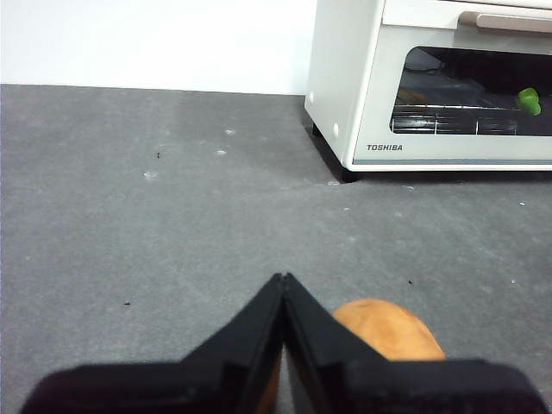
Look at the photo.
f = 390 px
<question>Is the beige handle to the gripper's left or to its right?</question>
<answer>Right</answer>
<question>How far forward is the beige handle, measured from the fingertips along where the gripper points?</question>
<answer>Approximately 10.9 inches</answer>
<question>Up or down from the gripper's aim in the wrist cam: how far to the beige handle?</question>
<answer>Up by 4.1 inches</answer>
